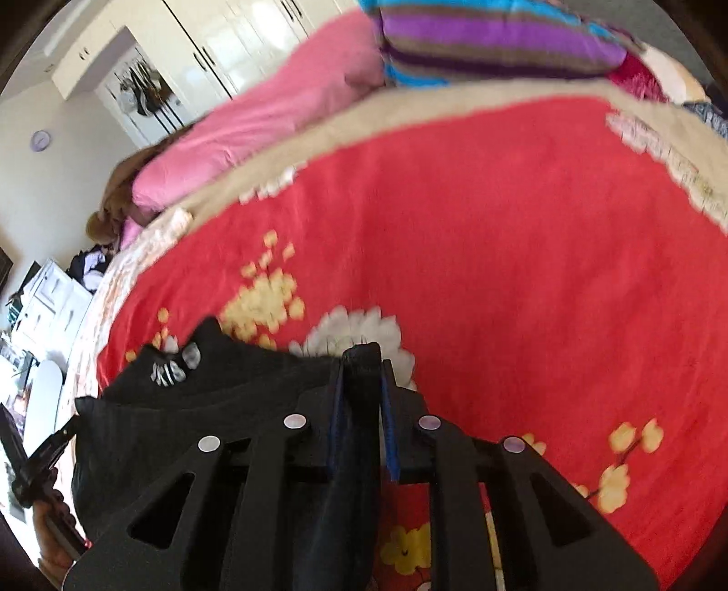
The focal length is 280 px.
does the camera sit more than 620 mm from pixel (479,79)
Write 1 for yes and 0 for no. 0
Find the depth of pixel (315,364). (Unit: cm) Depth: 16.3 cm.
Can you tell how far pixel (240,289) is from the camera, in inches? Roughly 9.9 in from the viewpoint.
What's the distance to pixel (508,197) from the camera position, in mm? 184 mm, roughly.
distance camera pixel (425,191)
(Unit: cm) About 22.1 cm.
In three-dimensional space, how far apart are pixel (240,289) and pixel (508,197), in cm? 24.9 cm or so.
